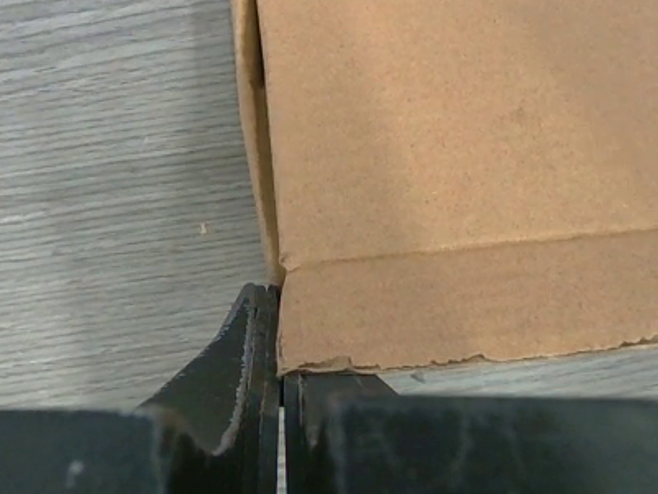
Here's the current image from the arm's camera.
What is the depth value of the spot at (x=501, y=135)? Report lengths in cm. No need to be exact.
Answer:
around 12 cm
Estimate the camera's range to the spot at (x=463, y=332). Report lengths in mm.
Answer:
around 104 mm
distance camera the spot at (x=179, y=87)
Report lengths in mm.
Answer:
around 173 mm
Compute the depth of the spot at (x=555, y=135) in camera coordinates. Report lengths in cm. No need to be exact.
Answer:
around 12 cm
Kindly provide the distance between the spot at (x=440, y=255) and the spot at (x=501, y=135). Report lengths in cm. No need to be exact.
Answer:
around 3 cm
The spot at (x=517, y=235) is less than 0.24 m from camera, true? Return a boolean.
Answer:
true
